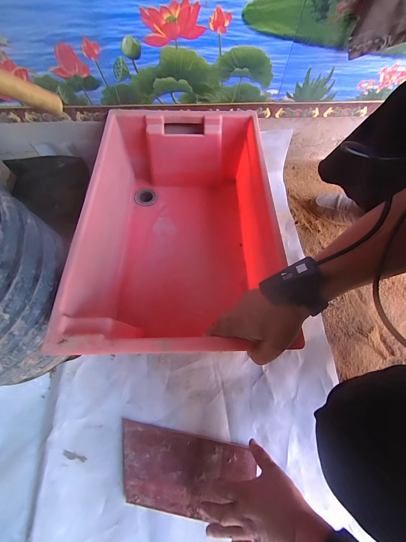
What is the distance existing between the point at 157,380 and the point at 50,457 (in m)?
0.237

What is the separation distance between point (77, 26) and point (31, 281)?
0.502 meters

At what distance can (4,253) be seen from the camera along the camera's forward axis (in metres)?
0.285

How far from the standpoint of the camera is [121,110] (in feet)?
1.816

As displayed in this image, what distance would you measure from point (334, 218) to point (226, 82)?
46.8 cm

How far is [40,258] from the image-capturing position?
0.339 metres

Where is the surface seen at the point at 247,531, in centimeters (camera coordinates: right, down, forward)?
(6.7, 39.5, 33.1)

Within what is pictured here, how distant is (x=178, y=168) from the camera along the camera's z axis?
644 millimetres

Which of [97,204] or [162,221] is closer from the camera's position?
[97,204]

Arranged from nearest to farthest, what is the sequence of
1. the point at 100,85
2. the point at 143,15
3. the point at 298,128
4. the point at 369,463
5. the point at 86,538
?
the point at 369,463
the point at 86,538
the point at 143,15
the point at 100,85
the point at 298,128

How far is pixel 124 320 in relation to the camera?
49.4 centimetres

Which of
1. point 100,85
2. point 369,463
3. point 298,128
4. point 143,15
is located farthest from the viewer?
point 298,128

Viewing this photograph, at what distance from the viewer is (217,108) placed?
0.566 metres

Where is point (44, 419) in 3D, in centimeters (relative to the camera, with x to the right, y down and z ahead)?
(-32.7, 30.6, 44.9)

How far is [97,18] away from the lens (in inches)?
16.39

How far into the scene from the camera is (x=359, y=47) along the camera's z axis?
43.9 centimetres

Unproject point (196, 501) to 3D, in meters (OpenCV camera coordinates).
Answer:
(-0.012, 0.425, 0.402)

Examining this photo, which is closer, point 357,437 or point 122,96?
point 357,437

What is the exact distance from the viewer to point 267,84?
0.521 metres

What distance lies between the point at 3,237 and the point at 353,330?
2.329ft

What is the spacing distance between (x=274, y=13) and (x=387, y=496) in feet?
2.433

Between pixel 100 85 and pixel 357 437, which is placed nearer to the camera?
pixel 357 437

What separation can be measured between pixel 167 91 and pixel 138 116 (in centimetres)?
9.4
